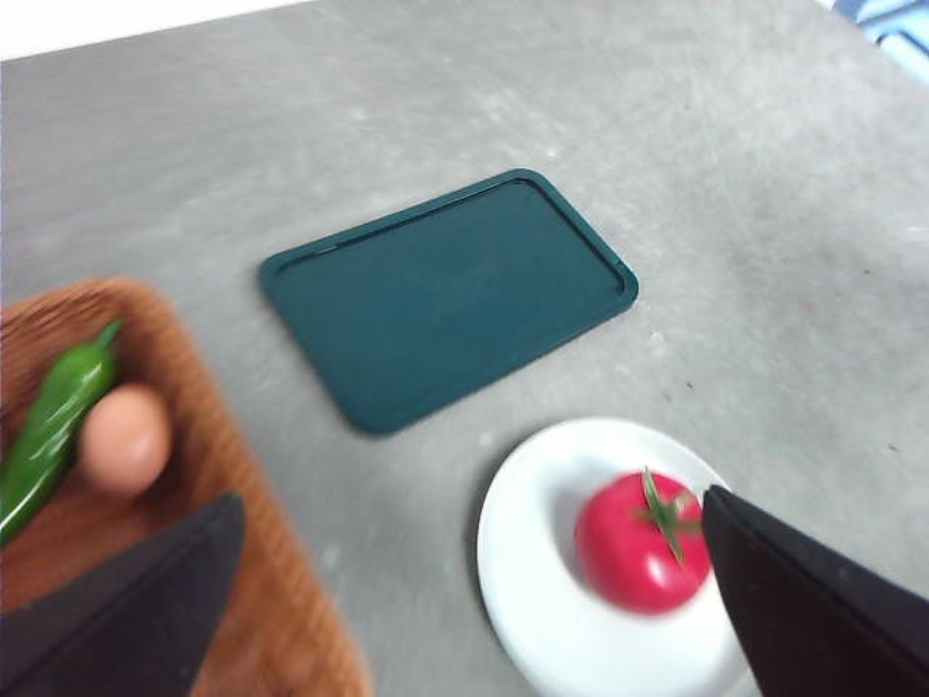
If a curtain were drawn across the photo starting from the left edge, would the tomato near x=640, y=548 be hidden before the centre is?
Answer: no
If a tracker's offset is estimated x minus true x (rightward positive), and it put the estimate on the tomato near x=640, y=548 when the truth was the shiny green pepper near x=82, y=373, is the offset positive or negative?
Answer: positive
